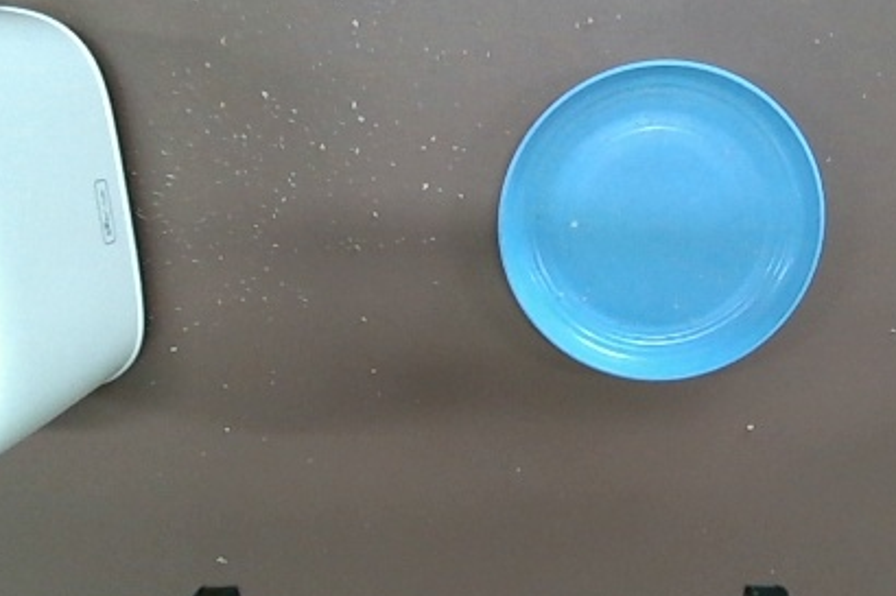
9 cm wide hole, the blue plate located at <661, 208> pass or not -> nope
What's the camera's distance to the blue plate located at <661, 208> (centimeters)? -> 52.8 cm, roughly.
